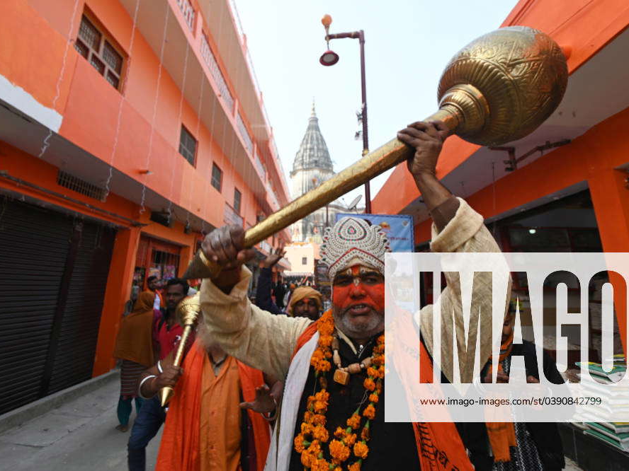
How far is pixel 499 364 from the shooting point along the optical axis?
2.37 meters

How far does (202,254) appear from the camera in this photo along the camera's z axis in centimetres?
112

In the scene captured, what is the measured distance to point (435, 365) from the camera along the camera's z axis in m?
1.29

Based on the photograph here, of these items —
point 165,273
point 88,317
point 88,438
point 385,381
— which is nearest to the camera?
point 385,381

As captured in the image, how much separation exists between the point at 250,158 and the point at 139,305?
991cm

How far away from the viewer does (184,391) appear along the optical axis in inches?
90.9

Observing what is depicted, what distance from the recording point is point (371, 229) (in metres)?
1.74

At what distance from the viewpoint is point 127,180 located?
18.2ft

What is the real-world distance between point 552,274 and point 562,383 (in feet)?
12.7

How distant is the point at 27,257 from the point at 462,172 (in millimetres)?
7140

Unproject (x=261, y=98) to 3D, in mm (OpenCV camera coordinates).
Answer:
(-2505, -6406, 14532)

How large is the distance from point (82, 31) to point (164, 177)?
8.67 ft

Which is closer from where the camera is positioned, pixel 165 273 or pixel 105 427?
pixel 105 427

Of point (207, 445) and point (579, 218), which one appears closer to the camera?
point (207, 445)

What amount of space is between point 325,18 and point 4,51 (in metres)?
5.98

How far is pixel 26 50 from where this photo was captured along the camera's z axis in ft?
11.2

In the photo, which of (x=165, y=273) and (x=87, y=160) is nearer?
(x=87, y=160)

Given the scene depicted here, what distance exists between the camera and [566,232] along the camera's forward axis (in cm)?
528

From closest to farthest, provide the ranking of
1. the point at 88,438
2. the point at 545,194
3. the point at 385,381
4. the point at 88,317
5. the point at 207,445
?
the point at 385,381 → the point at 207,445 → the point at 88,438 → the point at 545,194 → the point at 88,317

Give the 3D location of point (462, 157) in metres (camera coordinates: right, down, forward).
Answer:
(2.38, -1.26, 5.03)

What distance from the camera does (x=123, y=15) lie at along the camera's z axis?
605 cm

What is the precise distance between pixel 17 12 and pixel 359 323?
4.72m

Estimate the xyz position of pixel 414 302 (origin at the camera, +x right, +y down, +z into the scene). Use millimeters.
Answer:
(1747, 1168, 5434)
